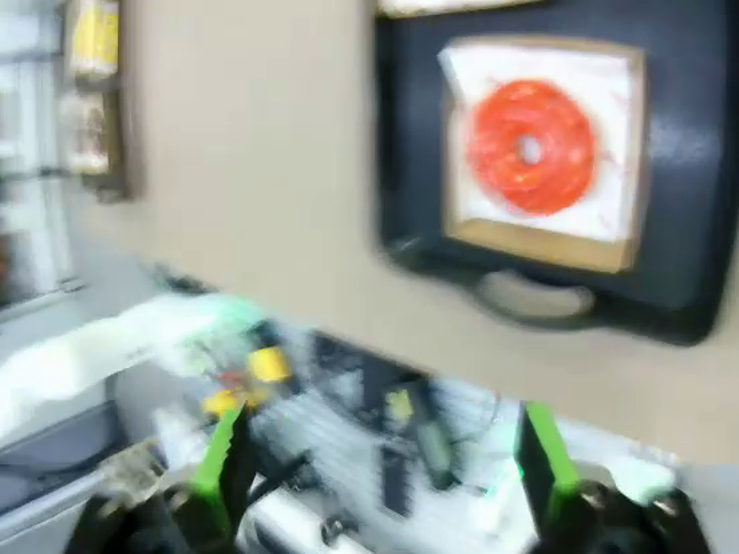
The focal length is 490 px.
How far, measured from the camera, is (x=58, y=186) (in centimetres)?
336.5

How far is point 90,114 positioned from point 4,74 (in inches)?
130.74

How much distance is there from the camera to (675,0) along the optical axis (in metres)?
0.238

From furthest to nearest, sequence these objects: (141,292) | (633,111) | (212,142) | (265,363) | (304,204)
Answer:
(141,292) → (265,363) → (212,142) → (304,204) → (633,111)

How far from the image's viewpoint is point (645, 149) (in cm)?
28.5

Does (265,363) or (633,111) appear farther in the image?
(265,363)

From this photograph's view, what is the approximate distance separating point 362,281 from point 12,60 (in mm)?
3883

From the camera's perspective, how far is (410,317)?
466 mm

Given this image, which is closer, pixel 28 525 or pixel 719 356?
pixel 719 356

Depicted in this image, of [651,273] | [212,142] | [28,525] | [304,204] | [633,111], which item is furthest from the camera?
[28,525]

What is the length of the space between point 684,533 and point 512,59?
30.7 cm

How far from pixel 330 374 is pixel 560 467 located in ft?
2.313

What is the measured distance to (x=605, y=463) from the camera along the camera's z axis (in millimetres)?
513

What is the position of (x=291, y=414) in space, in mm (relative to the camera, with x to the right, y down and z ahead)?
(-151, 264, 903)

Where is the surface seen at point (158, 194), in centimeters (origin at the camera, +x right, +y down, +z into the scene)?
(-32.7, -12.8, 69.9)

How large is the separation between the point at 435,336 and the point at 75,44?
0.803m

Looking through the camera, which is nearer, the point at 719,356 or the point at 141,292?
the point at 719,356

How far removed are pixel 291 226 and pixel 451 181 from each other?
8.47 inches

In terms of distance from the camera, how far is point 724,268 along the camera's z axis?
0.258 metres

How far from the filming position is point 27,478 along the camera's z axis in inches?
132.38

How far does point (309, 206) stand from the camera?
0.504 m

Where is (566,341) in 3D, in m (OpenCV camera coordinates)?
(0.161, 0.053, 0.371)

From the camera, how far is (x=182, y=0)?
1.742 feet
